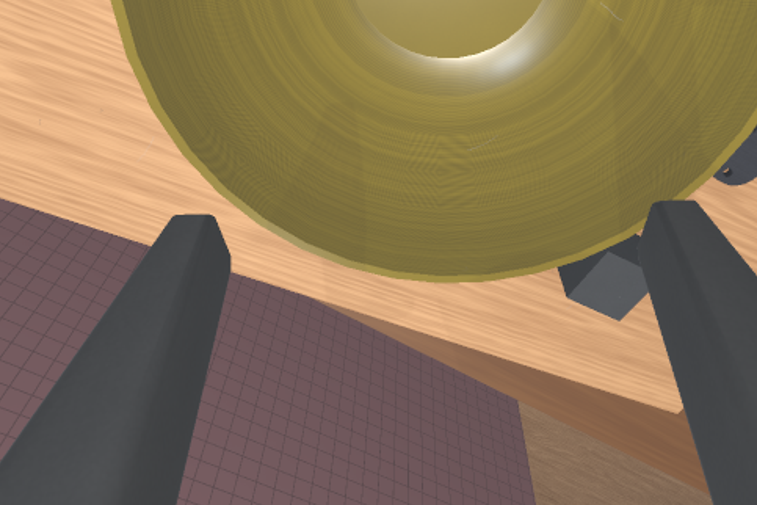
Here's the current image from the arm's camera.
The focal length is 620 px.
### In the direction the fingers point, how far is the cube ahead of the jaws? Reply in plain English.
Around 7.2 centimetres to go.

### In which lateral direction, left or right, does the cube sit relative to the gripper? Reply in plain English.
I'd say right.

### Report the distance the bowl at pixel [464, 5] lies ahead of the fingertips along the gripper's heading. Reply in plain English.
It's 12.2 centimetres.

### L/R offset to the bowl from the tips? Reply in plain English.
About 1.5 centimetres right.

